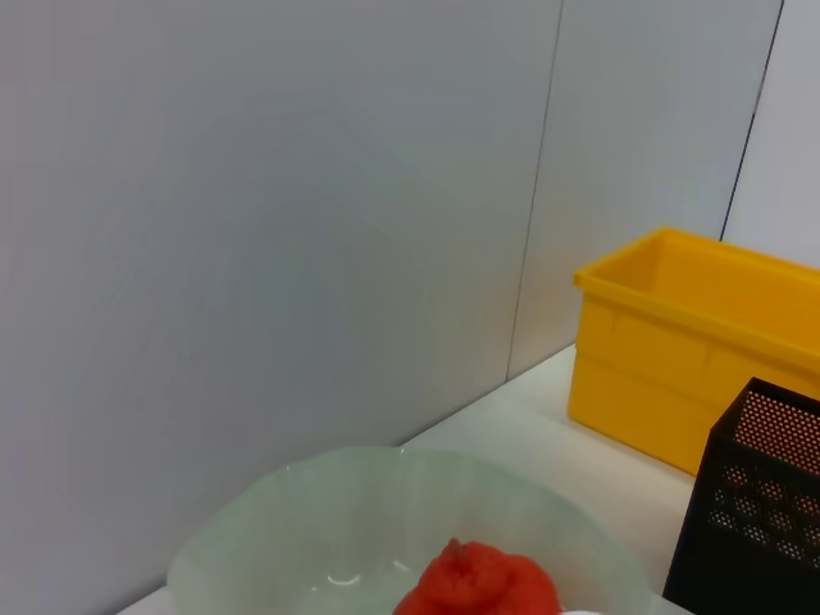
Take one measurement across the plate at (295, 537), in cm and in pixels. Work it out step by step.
Real size ≈ 19.5 cm
Edge pixels: (200, 531), (602, 531)
Apparent size = 602 − 200 = 402 px
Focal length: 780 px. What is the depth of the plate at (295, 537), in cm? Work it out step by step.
Distance from the camera = focal length × real size ÷ apparent size = 780 × 19.5 ÷ 402 = 37.8 cm
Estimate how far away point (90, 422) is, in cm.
34.8
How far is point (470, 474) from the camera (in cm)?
43.1
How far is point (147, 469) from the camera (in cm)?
38.2
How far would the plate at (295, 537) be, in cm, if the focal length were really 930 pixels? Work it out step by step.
Distance from the camera = focal length × real size ÷ apparent size = 930 × 19.5 ÷ 402 = 45.1 cm
